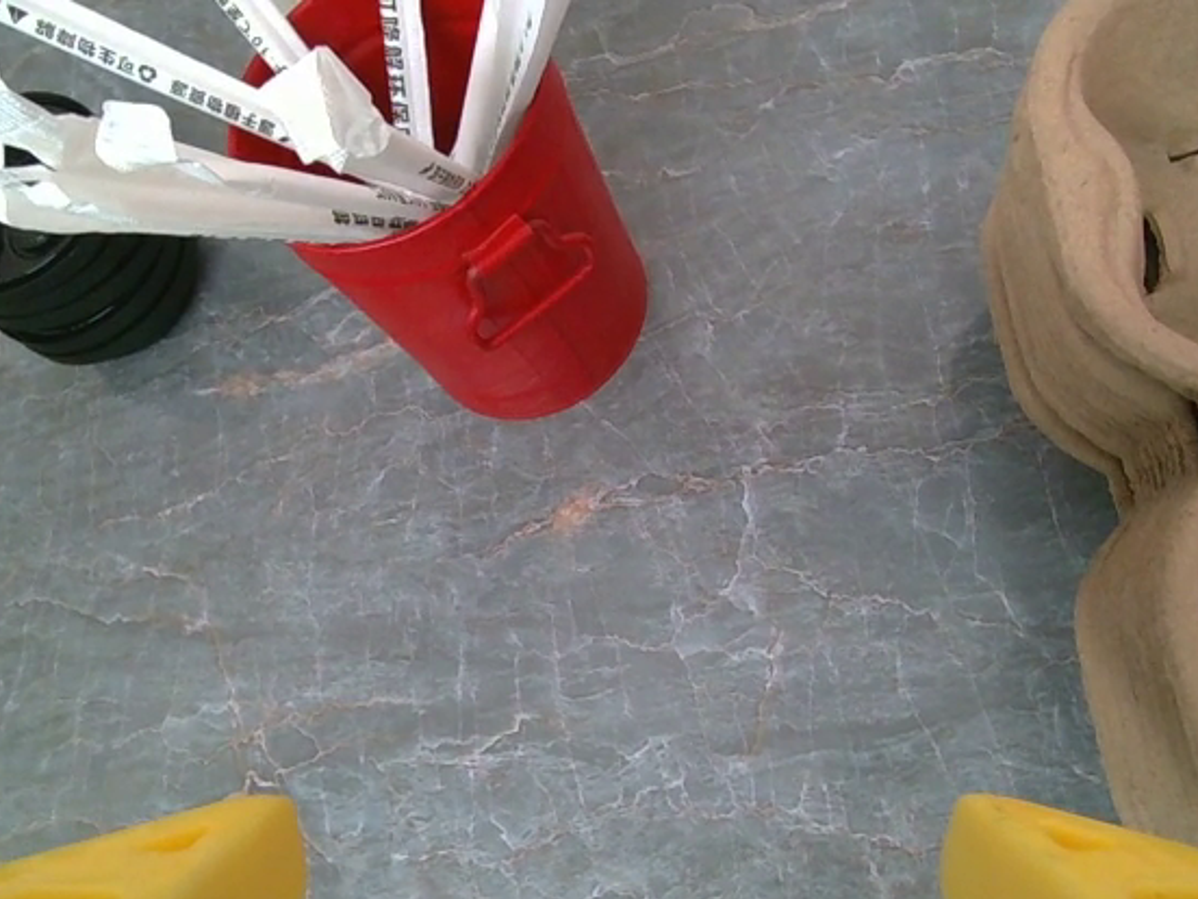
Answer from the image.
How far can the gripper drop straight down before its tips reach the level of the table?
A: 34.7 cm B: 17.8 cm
B: 17.8 cm
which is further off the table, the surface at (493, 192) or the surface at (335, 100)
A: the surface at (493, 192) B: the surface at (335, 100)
B: the surface at (335, 100)
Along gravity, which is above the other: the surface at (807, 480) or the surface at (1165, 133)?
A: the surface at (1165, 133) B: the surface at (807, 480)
A: the surface at (1165, 133)
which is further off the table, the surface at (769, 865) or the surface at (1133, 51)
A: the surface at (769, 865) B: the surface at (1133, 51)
B: the surface at (1133, 51)
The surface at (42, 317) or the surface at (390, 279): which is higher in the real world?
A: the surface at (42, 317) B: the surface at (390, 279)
B: the surface at (390, 279)
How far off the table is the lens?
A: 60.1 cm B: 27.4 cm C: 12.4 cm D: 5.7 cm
B: 27.4 cm
